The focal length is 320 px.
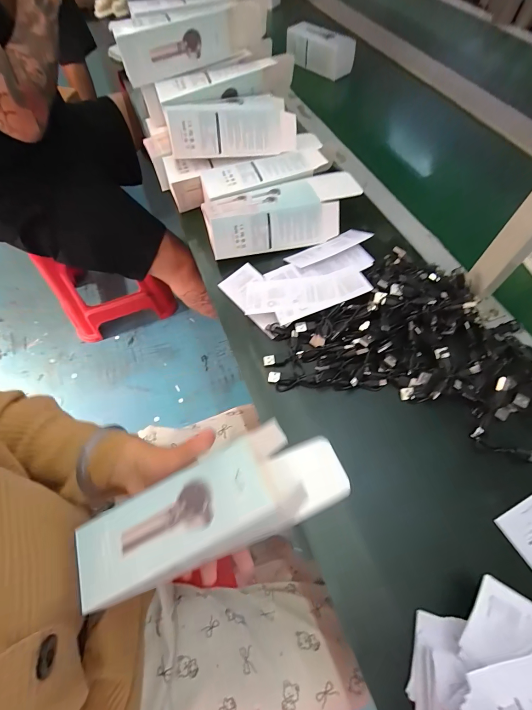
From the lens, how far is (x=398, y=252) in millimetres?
449

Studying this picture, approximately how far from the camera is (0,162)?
695mm

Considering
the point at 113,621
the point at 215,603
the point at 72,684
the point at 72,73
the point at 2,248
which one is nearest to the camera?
the point at 72,684

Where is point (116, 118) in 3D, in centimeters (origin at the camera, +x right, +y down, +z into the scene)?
(-48.0, -75.9, 102.2)

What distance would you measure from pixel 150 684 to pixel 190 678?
0.04m

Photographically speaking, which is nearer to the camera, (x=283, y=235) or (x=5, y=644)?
(x=5, y=644)

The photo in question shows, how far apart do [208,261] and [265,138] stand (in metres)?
0.20

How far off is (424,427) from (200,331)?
1.05 metres

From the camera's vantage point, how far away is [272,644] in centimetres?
38.3

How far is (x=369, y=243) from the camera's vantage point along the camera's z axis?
1.622 ft

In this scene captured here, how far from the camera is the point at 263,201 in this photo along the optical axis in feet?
1.46

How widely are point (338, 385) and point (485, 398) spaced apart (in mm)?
150

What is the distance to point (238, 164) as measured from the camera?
1.579 ft

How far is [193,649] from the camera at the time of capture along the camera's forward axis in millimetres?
382

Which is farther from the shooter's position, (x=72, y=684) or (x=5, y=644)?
(x=72, y=684)

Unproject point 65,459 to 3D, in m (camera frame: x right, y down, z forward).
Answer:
(-0.196, 0.102, 0.312)

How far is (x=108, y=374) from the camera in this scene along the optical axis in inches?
48.12

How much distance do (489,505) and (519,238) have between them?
0.28 meters

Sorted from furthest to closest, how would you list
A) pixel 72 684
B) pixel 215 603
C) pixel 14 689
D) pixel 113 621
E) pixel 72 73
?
pixel 72 73 > pixel 215 603 > pixel 113 621 > pixel 72 684 > pixel 14 689

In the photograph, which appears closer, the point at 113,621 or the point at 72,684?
the point at 72,684

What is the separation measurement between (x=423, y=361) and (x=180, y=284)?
2.575 feet

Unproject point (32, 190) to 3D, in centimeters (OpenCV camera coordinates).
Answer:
(-55.2, -38.9, 75.3)

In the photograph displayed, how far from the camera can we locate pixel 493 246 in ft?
1.19
